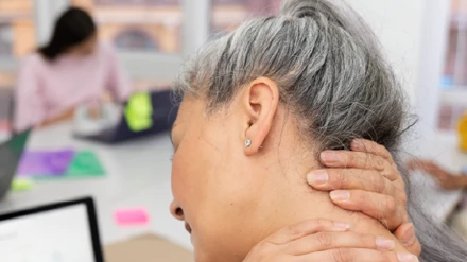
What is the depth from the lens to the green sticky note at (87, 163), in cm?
247.1
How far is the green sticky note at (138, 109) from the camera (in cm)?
290.2
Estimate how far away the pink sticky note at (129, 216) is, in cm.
197.1
